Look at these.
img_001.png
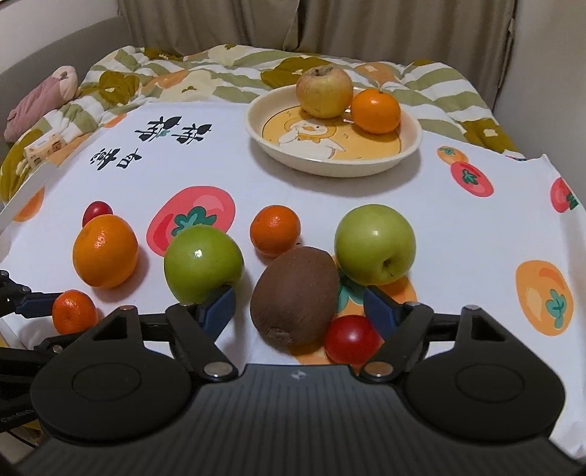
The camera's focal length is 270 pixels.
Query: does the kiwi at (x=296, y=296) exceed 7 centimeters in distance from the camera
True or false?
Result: true
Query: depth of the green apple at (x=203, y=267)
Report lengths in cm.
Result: Around 14.3 centimeters.
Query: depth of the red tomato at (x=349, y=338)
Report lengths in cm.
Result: 13.9 centimeters, roughly.
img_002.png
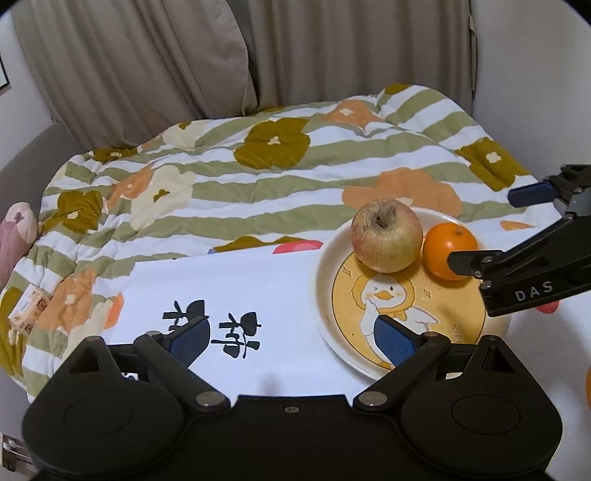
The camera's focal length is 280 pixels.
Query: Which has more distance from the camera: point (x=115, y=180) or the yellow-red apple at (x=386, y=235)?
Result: Point (x=115, y=180), by depth.
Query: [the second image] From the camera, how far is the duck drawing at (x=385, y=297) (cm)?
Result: Roughly 25.7 centimeters.
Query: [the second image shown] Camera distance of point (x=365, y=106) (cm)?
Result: Around 93.9 centimeters.
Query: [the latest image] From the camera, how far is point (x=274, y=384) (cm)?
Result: Looks like 22.9 centimeters.
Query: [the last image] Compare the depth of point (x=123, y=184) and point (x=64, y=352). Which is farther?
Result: That would be point (x=123, y=184).
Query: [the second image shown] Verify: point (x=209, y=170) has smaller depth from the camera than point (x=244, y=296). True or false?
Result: false
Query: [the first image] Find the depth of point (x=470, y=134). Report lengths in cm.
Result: It's 67.1 centimeters away.
